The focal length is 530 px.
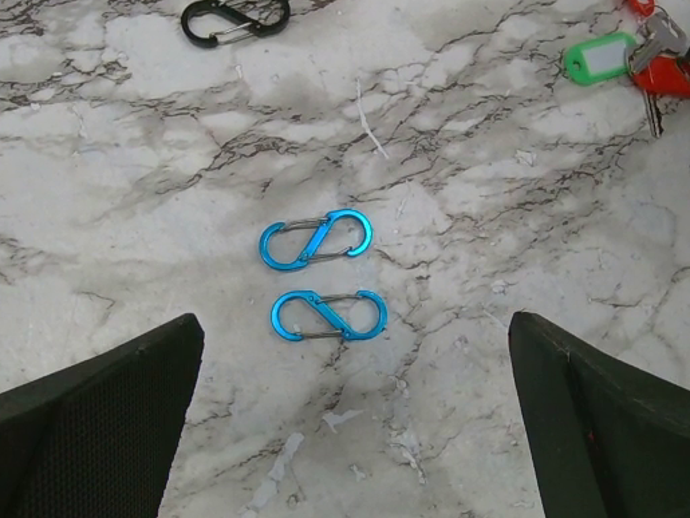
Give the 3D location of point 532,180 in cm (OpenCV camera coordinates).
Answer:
(9.6, -4.0, 26.2)

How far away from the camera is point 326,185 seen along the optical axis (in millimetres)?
249

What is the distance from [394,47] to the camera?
0.263 m

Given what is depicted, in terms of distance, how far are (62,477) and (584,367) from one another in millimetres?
92

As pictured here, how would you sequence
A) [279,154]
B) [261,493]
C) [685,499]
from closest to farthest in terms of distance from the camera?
1. [685,499]
2. [261,493]
3. [279,154]

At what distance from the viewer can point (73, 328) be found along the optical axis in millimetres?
229

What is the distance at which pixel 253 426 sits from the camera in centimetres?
23.2

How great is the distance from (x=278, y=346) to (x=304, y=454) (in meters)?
0.049

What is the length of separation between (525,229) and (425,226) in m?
0.052

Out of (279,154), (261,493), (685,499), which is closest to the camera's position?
(685,499)

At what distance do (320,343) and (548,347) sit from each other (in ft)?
0.457

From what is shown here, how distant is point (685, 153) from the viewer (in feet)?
0.899

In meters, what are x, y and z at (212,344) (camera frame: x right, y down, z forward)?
(-0.058, 0.038, 0.234)

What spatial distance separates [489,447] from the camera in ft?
0.793

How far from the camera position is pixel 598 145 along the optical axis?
26.9 cm

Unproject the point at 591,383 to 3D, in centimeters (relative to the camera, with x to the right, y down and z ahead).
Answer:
(4.4, 2.2, 9.1)

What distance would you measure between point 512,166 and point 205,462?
20.0 centimetres

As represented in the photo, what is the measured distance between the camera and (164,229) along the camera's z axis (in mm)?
239

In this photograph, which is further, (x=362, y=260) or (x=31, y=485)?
(x=362, y=260)

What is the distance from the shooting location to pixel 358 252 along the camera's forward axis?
0.795 feet

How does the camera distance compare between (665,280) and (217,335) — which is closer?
(217,335)

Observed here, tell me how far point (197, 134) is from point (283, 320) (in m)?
0.094
